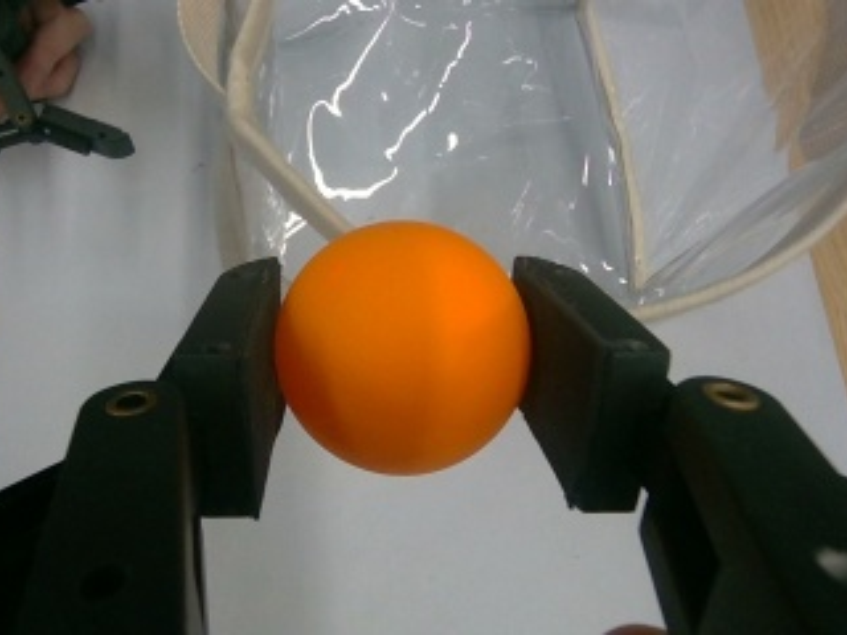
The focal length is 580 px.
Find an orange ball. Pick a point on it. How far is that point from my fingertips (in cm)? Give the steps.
Where the fingertips would meet: at (401, 350), depth ≈ 11.2 cm
Orange ball: at (401, 329), depth ≈ 8.8 cm
Forward = object depth - fingertip depth = 8.8 - 11.2 = -2.4 cm
Right of the fingertips ≈ -0.2 cm
Down from the fingertips ≈ -0.5 cm
Straight-line distance = √(forward² + right² + down²) = √((-2.4)² + (-0.2)² + (-0.5)²) = 2.5 cm
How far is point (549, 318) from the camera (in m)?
0.092
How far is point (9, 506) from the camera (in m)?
0.067
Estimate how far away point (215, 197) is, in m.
0.355
